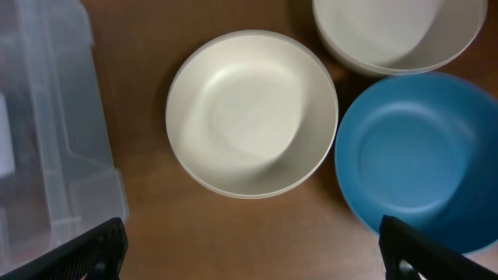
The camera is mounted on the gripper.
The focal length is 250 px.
The container seen at (63, 194) lies ahead of the gripper tips, along the gripper axis, by 10.8cm.
